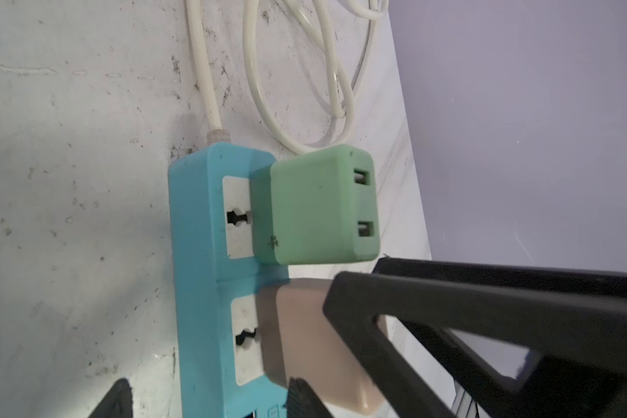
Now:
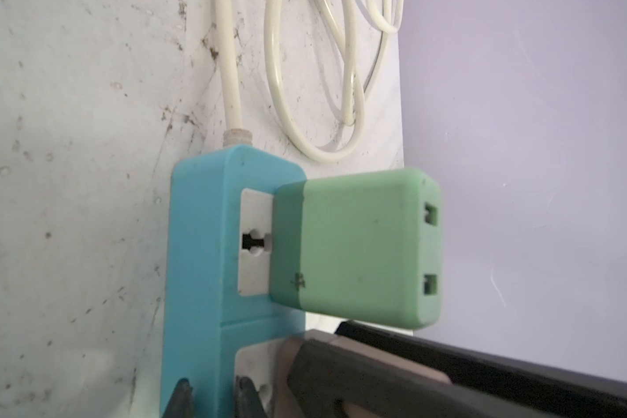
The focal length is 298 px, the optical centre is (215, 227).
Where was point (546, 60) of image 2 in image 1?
[546, 10]
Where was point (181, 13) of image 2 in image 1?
[175, 69]
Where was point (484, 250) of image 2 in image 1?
[506, 209]
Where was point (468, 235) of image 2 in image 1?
[487, 197]
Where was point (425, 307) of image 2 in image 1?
moved
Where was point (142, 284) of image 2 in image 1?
[172, 284]
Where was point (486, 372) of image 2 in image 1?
moved
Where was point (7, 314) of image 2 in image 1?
[83, 315]
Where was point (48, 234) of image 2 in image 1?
[102, 258]
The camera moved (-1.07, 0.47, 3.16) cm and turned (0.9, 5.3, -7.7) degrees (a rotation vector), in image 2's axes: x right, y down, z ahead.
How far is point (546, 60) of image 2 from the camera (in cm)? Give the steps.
In image 1: (546, 10)
Lens distortion: small, but non-square pixels can throw off triangulation
Depth by eye ≈ 32.7 cm
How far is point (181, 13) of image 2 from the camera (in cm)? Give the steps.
In image 1: (175, 69)
Lens distortion: small, but non-square pixels can throw off triangulation
Depth by eye ≈ 12.0 cm
